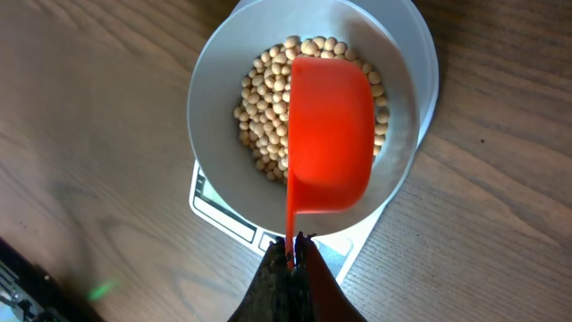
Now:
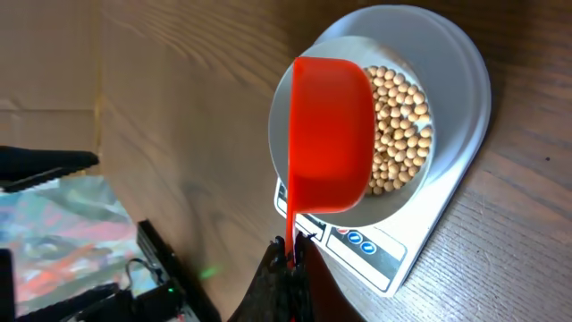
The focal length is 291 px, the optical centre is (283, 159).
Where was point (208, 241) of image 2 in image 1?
[99, 254]
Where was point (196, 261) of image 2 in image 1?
[82, 280]
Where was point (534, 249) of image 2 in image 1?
[467, 227]
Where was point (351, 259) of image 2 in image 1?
hidden
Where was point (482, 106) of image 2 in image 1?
[434, 88]
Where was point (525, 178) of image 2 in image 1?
[462, 161]
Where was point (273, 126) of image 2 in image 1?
[194, 110]
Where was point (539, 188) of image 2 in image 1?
[474, 169]
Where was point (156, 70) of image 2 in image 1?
out of view
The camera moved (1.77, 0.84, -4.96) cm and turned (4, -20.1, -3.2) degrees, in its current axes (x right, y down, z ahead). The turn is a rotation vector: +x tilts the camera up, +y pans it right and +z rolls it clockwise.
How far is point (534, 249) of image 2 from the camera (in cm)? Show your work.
Match in image 1: (467, 227)
Lens distortion: small
Corrected for the turn = (467, 227) rotated by (-4, 20.1, 3.2) degrees = (662, 298)
Parallax in x = 662 − 534 = 128 px
Pixels from centre = 662 − 283 = 379 px
Depth = (focal length × move right − pixels from centre × move ahead) ÷ parallax = (291 × 1.77 − 379 × (-4.96)) ÷ 128 = (515.07 − (-1879.84)) ÷ 128 = 2394.91 ÷ 128 = 18.7 cm
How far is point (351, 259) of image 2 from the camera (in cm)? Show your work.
Match in image 1: hidden, so can't triangulate
Estimated depth ≈ 26.6 cm
